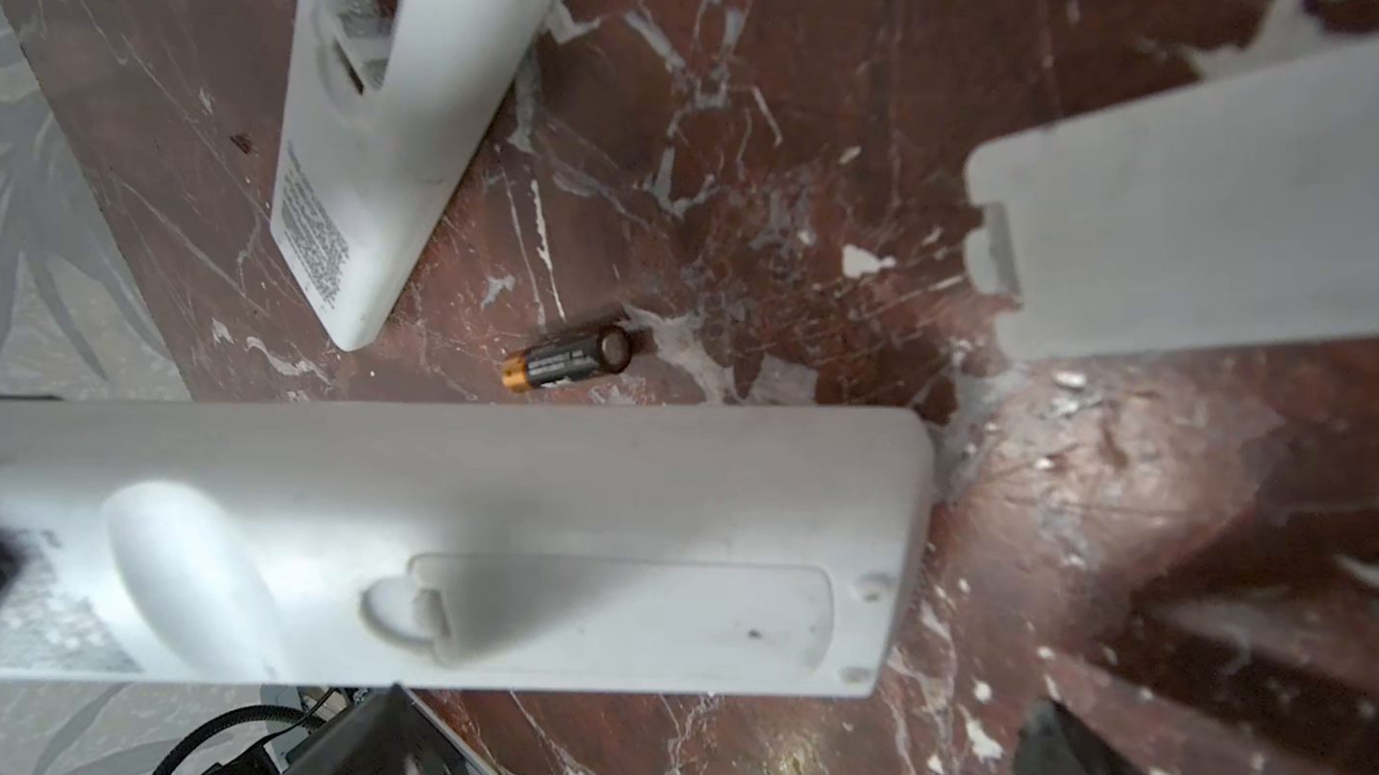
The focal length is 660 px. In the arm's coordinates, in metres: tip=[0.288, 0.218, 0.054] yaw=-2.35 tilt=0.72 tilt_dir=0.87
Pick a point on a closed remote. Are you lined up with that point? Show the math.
Closed remote: pixel (421, 549)
Where the gripper would land if lowered vertically: (726, 690)
Gap right in the picture ≈ -0.036 m
Gap up in the picture ≈ 0.022 m
Picture right, in the arm's axes = (cos(yaw), sin(yaw)) = (cos(-2.35), sin(-2.35)) = (-0.703, -0.711)
Picture up, in the arm's axes = (-sin(yaw), cos(yaw)) = (0.711, -0.703)
Move = gap right × picture right + gap up × picture up = -0.036 × (-0.703, -0.711) + 0.022 × (0.711, -0.703) = (0.041, 0.010) m
Goal = tip + move = (0.288, 0.218) + (0.041, 0.010) = (0.329, 0.228) m
Length of the move = √(0.041² + 0.010²) = 0.042 m
Lined up (within 0.02 m)? 0.042 ≥ 0.02, so no
